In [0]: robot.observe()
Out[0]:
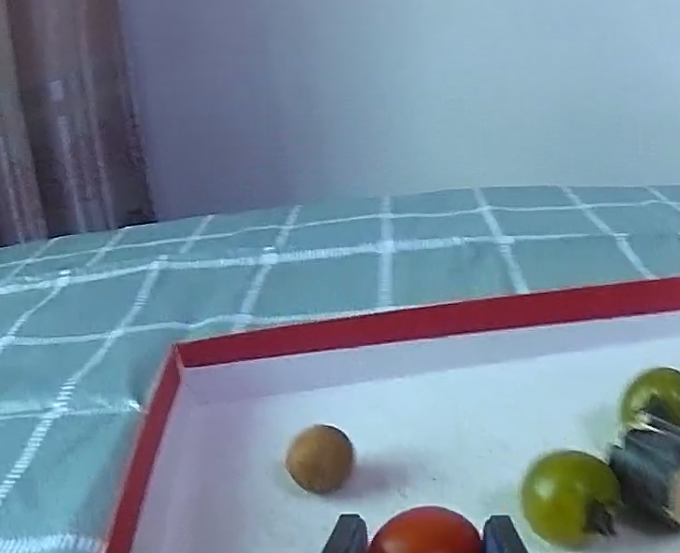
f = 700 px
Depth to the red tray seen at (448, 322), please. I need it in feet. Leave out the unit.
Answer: 1.1
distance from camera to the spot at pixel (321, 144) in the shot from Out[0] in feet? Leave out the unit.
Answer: 4.2
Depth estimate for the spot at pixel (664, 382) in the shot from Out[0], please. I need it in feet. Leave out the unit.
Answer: 0.8
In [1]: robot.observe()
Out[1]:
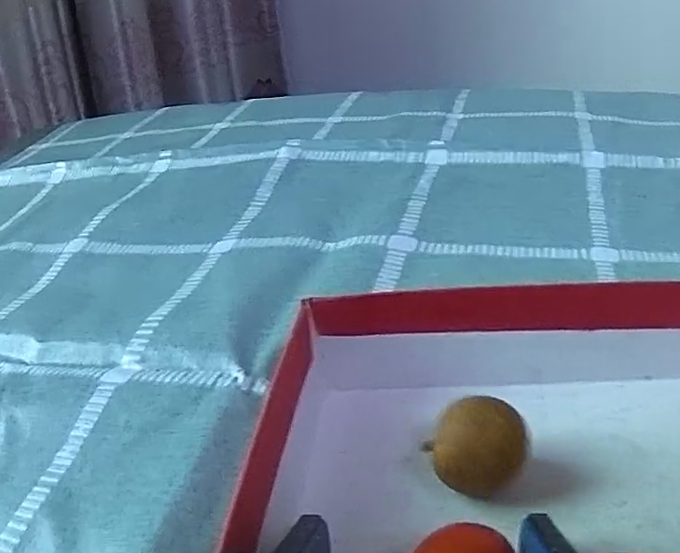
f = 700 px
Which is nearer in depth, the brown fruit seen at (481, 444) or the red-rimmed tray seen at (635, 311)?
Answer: brown fruit
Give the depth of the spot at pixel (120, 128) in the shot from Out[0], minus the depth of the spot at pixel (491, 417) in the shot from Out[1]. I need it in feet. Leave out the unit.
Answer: 3.8
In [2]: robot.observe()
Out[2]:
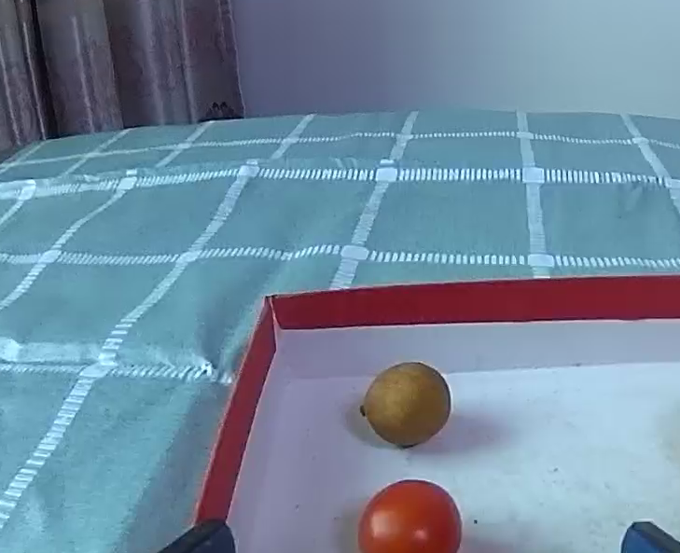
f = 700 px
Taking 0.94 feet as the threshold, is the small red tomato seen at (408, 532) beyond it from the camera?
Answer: Nope.
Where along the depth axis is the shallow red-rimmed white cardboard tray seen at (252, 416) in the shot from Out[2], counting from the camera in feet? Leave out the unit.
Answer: 0.7
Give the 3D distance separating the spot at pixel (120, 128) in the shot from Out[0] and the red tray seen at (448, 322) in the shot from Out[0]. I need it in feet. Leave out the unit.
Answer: 3.8
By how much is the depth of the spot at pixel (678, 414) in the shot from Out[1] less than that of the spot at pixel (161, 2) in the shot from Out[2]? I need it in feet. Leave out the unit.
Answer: 3.1
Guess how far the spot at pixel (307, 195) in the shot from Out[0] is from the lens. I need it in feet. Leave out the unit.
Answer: 4.3
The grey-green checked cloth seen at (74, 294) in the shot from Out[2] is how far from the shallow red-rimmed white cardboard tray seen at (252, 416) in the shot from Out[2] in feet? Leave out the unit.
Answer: 0.6
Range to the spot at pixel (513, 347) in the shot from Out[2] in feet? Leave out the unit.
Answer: 0.8
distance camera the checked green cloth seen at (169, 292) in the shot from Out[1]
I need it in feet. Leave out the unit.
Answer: 1.0
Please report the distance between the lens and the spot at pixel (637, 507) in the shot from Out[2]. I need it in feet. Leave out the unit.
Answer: 0.6
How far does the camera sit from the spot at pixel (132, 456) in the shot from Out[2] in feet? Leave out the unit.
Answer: 0.7
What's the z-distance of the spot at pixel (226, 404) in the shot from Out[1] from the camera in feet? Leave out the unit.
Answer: 0.8
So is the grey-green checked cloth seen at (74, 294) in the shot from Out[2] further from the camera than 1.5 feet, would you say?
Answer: Nope.
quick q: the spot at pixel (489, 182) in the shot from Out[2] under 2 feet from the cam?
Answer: Yep.
